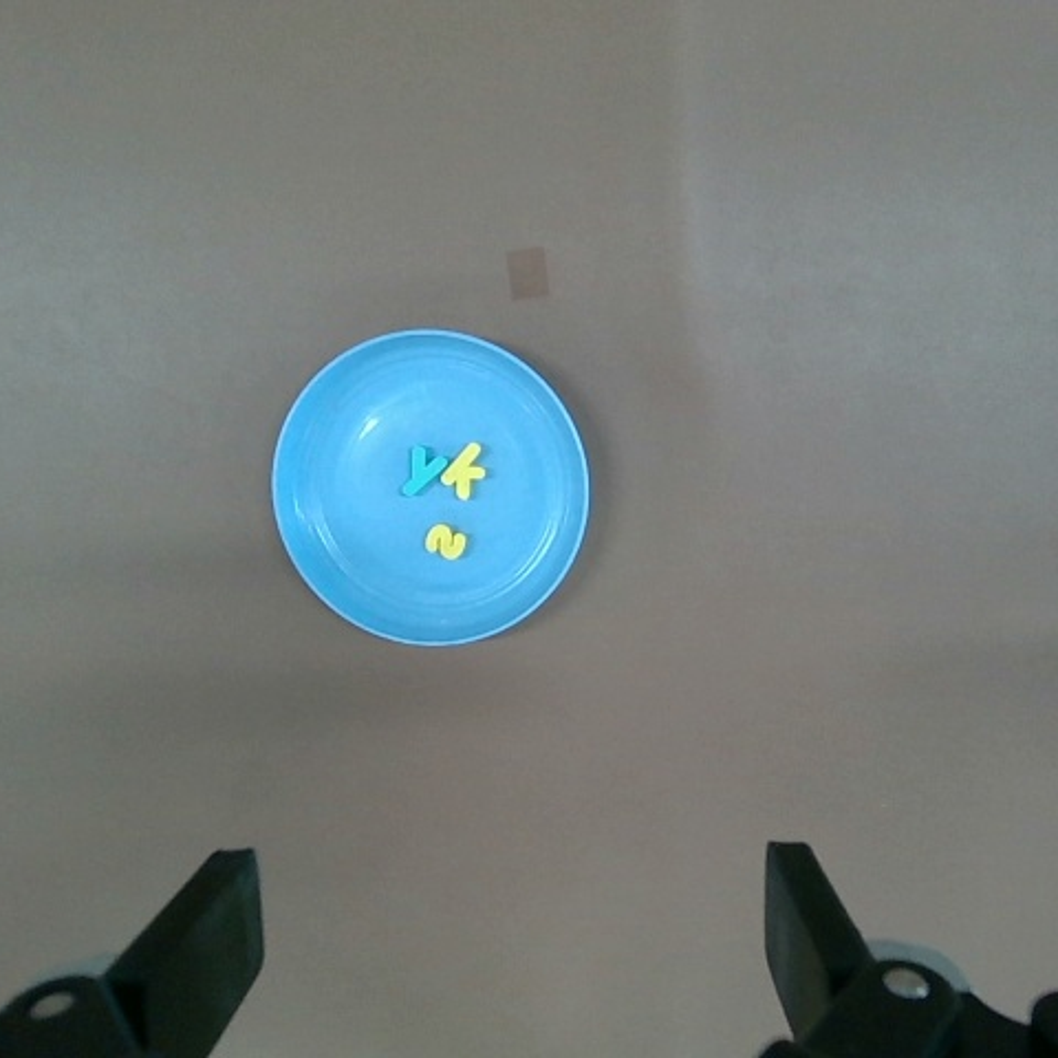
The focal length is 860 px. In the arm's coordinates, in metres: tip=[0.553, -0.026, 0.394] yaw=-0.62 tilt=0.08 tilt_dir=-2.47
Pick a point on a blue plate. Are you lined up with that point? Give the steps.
Blue plate: at (516, 554)
Going straight down, the gripper lands at: (569, 535)
Gap right in the picture ≈ -0.035 m
Gap up in the picture ≈ -0.014 m
Picture right, in the arm's axes = (cos(yaw), sin(yaw)) = (cos(-0.62), sin(-0.62)) = (0.814, -0.581)
Picture up, in the arm's axes = (-sin(yaw), cos(yaw)) = (0.581, 0.814)
Move = gap right × picture right + gap up × picture up = -0.035 × (0.814, -0.581) + (-0.014) × (0.581, 0.814) = (-0.037, 0.009) m
Goal = tip + move = (0.553, -0.026) + (-0.037, 0.009) = (0.516, -0.017) m
Length of the move = √((-0.037)² + 0.009²) = 0.038 m
Lined up (within 0.02 m)? 0.038 ≥ 0.02, so no
